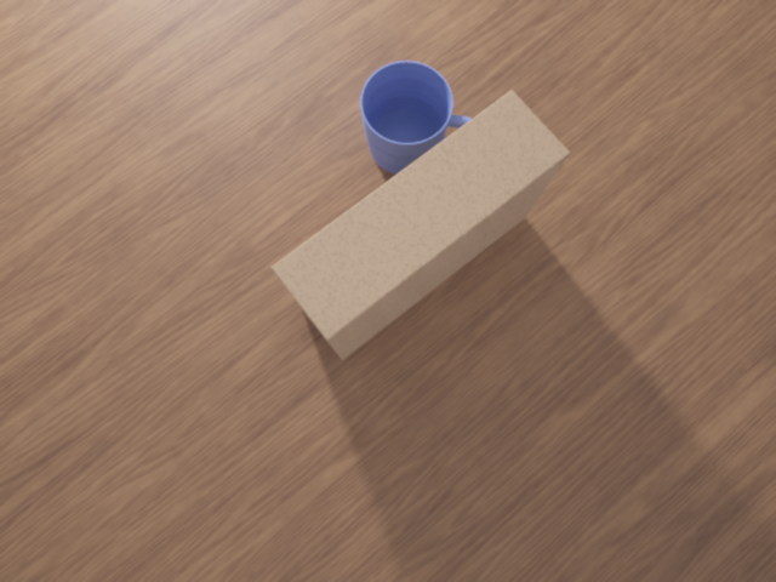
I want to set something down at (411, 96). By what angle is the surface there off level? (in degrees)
86

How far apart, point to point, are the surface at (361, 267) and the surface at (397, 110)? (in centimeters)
23.0

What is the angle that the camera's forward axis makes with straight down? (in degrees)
12

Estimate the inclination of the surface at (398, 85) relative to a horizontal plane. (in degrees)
86

